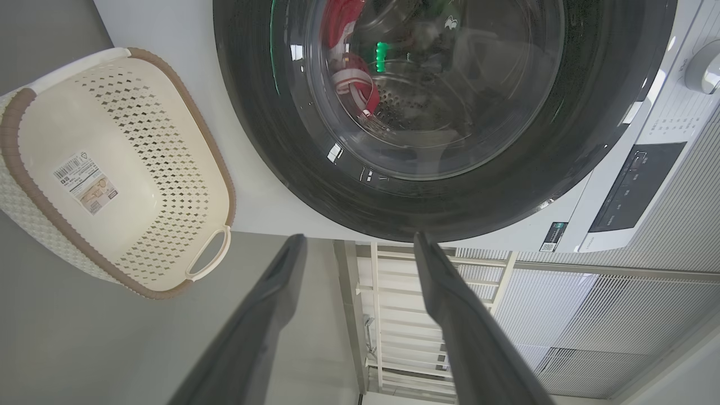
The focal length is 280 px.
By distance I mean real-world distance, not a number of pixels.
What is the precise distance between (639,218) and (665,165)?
0.092 metres

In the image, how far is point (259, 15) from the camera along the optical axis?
0.967ft

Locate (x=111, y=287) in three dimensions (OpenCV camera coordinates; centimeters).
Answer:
(-38.7, 14.1, 41.3)

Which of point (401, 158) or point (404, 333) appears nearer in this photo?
point (401, 158)

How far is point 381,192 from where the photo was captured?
15.45 inches

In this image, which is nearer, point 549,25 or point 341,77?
point 549,25

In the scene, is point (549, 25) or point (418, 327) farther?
point (418, 327)

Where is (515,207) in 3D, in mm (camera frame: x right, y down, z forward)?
(208, 14, 359)

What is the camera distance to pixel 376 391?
216.4 centimetres

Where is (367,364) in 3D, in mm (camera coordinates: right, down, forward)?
(60, 1225, 1987)

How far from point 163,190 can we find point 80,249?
25.0cm

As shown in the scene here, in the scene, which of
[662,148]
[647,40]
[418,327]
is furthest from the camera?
[418,327]

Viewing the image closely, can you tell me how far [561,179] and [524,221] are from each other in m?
0.114

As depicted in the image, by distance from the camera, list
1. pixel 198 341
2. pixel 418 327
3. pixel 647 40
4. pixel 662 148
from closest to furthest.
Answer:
1. pixel 647 40
2. pixel 662 148
3. pixel 198 341
4. pixel 418 327

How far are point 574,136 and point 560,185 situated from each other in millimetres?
61

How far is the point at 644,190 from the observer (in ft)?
1.212

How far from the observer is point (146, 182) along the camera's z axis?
0.458 metres

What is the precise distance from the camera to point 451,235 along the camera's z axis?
39.5 centimetres

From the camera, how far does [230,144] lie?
43.9cm

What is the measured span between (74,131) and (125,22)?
165 mm

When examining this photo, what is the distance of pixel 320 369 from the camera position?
131.4 cm

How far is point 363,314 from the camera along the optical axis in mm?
1766

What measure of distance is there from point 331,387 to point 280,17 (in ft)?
5.570
